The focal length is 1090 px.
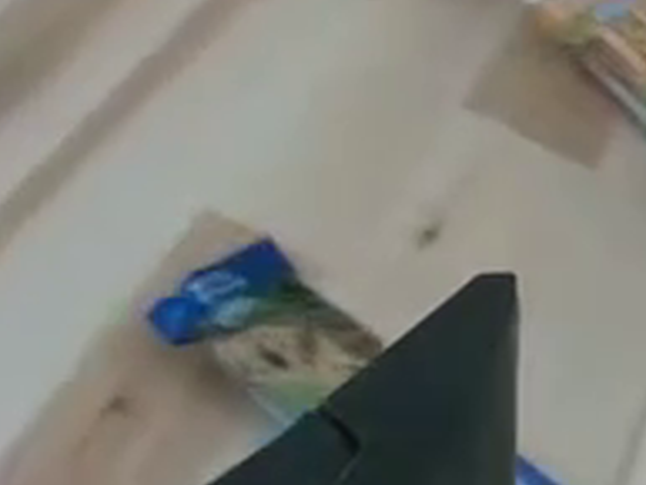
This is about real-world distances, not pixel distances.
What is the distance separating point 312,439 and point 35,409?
0.21 meters

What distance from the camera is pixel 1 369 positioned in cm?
27.9

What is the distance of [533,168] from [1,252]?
0.15 m

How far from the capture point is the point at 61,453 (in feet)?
0.88

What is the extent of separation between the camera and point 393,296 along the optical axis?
30.1 cm

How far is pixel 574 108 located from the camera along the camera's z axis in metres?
0.35

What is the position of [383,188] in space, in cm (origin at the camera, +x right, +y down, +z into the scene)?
(1.9, -1.6, 32.0)

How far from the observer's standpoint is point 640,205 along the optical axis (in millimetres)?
327

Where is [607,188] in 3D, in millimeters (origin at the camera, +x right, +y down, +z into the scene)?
(89, -16, 329)

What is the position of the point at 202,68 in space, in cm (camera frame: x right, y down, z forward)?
(-3.5, -5.3, 33.8)

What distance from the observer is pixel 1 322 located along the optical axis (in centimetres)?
28.6

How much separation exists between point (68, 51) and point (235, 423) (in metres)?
0.13

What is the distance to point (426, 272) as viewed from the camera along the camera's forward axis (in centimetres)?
30.6

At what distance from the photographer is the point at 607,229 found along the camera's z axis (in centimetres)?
32.1

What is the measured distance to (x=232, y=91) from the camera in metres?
0.33

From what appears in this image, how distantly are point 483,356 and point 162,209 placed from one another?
9.06 inches

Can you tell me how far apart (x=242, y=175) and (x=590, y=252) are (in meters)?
0.10

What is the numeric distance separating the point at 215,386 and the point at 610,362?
0.344 feet
